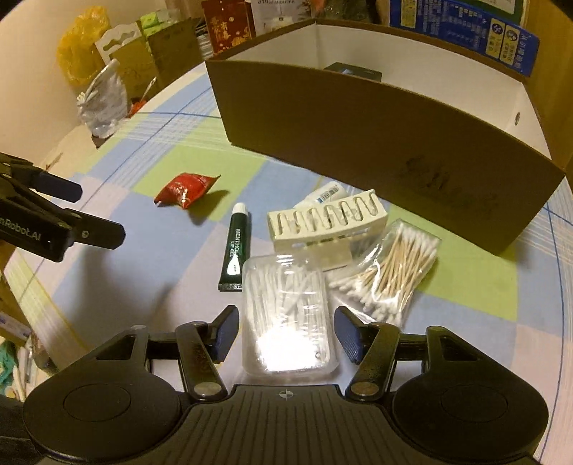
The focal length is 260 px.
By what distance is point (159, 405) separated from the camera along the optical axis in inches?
1.87

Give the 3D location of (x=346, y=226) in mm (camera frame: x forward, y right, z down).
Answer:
(183, 43, -15)

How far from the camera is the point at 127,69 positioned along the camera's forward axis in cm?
87.1

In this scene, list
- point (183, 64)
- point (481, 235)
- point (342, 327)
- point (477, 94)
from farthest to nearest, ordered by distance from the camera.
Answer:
point (183, 64), point (477, 94), point (481, 235), point (342, 327)

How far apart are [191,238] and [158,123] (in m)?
0.281

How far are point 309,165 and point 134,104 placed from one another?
3.823 feet

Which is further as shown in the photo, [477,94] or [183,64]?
[183,64]

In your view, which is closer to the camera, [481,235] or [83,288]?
[481,235]

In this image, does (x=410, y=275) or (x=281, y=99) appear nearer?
(x=410, y=275)

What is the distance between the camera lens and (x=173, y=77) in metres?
1.016

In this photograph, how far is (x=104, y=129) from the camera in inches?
34.61

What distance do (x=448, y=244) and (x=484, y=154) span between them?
0.095m

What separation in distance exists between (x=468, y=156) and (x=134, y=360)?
0.222 m

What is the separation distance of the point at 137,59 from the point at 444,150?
1286 mm

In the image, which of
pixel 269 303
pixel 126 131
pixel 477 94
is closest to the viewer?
pixel 269 303

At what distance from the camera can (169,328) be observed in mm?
196

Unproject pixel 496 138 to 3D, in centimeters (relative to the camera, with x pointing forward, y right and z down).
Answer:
(12.6, 14.2, -7.3)

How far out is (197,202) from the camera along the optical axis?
269 millimetres

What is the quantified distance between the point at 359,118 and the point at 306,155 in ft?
0.272

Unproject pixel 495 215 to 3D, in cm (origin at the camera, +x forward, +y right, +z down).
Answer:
(17.0, 17.5, -2.7)

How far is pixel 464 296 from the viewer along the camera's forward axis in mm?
185

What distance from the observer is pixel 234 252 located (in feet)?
0.713

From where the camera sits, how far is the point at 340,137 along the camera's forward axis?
21.8 cm
